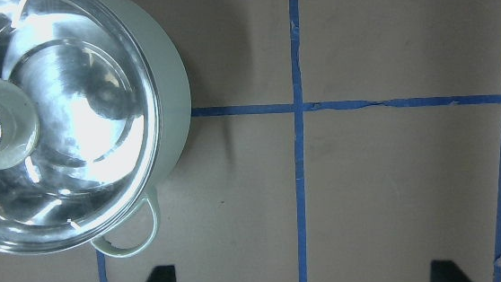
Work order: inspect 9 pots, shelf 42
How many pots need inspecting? The work order says to inspect 9 pots.
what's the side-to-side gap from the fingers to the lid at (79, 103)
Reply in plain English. Just about 211 mm to the left.
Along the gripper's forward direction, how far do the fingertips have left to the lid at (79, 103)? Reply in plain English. Around 282 mm to go.
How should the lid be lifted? Grip the round knob at its centre and lift it straight up.
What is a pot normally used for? Cooking food
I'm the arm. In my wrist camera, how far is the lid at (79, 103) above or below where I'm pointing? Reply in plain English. Offset is 45 mm up.
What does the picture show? A pale pot with a loop handle and a shiny lid sits on a brown surface marked with blue lines.
